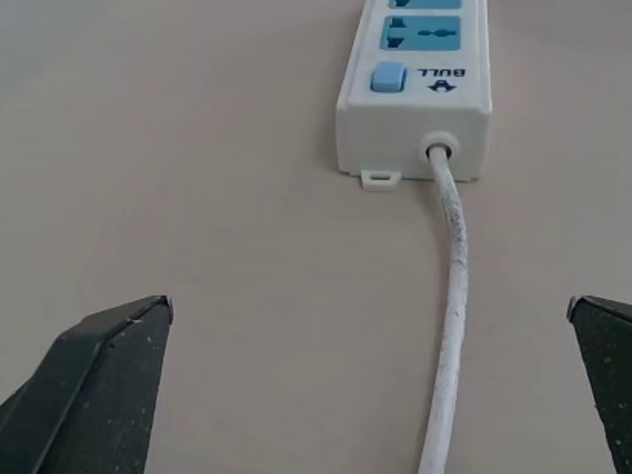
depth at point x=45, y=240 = 9.2 in
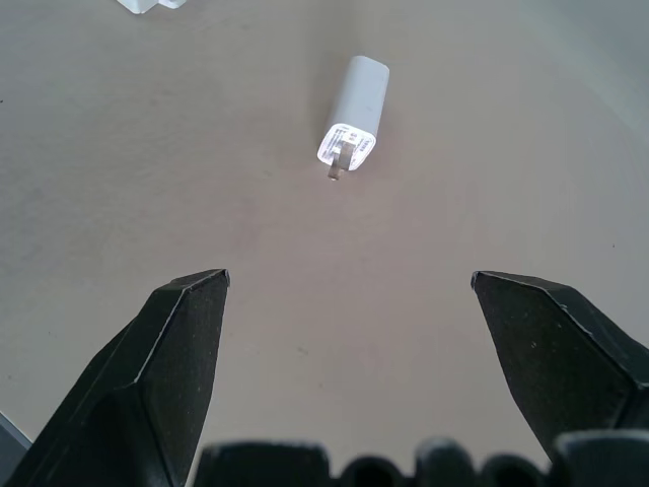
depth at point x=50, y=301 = 6.6 in
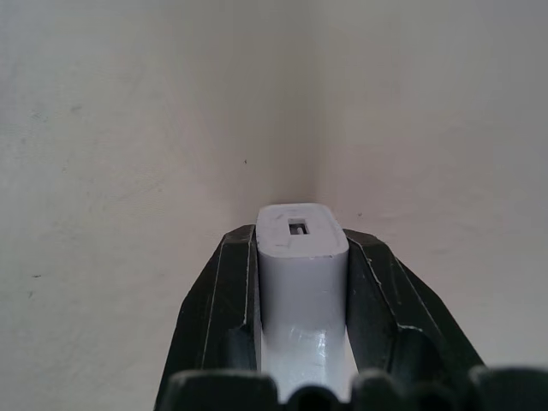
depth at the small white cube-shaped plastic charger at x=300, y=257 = 3.0 in
